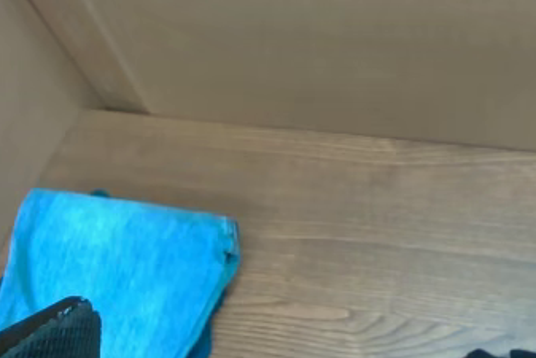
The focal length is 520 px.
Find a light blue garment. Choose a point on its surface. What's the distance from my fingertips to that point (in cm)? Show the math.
Where the fingertips would meet: pixel (342, 327), depth ≈ 9.5 cm
Light blue garment: pixel (134, 255), depth ≈ 55.6 cm
Ahead = object depth - fingertip depth = 55.6 - 9.5 = 46.1 cm
Right of the fingertips ≈ -22.9 cm
Down from the fingertips ≈ 8.6 cm
Straight-line distance = sqrt(ahead^2 + right^2 + down^2) = sqrt(46.1^2 + (-22.9)^2 + 8.6^2) = 52.2 cm
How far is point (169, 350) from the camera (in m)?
0.510
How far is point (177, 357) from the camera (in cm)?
50.8
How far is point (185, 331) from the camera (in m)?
0.520
